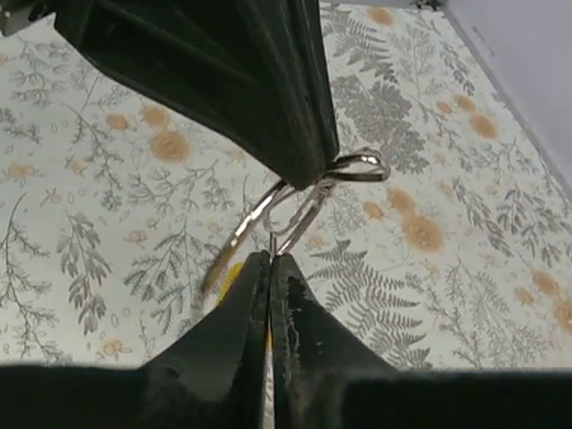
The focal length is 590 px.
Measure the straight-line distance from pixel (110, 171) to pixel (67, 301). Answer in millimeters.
131 millimeters
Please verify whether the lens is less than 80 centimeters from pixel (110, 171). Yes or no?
Yes
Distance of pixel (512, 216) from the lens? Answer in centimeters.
65.9 centimeters
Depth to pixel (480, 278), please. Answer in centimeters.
59.0 centimeters
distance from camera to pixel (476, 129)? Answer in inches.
28.9 inches
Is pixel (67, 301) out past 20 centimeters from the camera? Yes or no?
Yes
